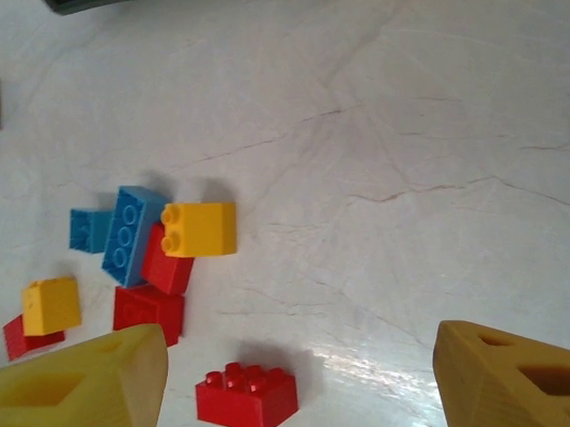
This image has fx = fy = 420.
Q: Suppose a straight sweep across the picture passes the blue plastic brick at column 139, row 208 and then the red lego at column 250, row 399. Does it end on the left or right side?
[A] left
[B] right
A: B
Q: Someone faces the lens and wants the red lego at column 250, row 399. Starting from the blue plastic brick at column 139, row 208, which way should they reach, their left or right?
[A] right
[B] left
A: B
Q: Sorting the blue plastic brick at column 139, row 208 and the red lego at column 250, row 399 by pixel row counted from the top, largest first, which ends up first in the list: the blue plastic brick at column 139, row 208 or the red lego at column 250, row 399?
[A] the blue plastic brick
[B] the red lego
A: B
